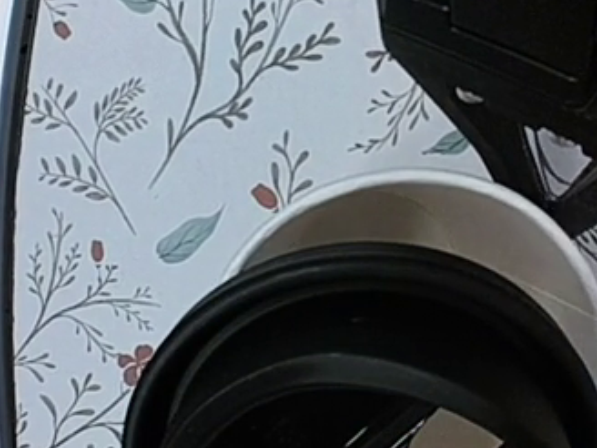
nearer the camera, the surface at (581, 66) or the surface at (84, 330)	The surface at (581, 66)
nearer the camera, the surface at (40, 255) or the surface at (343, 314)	The surface at (343, 314)
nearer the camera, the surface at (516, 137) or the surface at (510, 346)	The surface at (510, 346)
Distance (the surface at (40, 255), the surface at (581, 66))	213mm
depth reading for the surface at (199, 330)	100mm
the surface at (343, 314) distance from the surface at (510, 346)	27mm
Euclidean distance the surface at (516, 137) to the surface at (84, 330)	182mm
